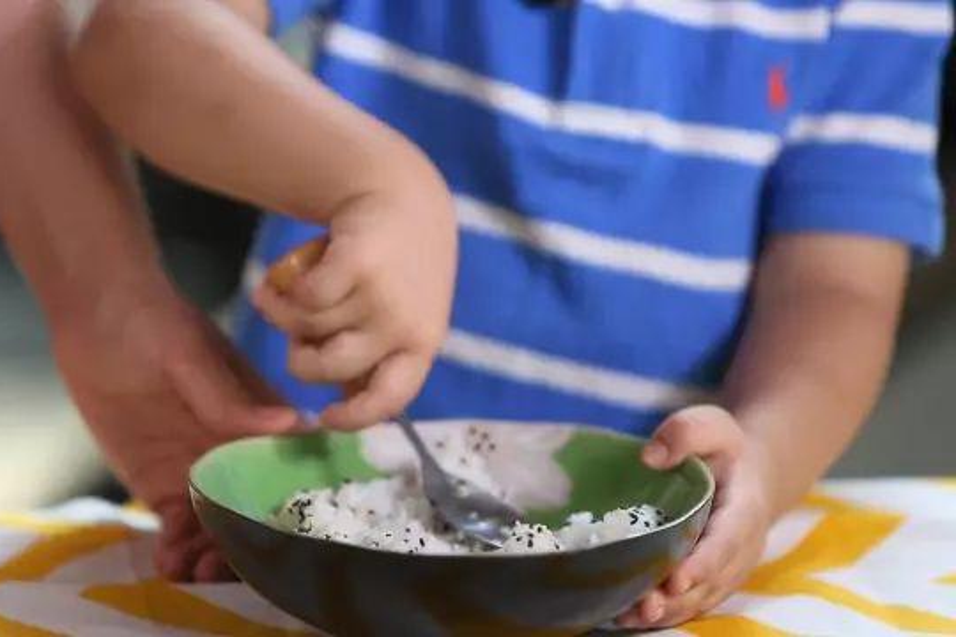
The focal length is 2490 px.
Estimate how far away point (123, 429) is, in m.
0.947
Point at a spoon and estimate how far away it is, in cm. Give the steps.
Position in the image: (436, 482)
Opposite edges: (287, 255), (496, 545)
Size in pixels = sqrt((496 - 287)^2 + (545 - 255)^2) = 357 px
Actual size ≈ 12.3 cm
Depth = focal length * actual size / size in pixels = 2490 * 12.3 / 357 = 85.8 cm
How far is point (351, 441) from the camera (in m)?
0.880
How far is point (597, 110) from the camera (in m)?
1.093
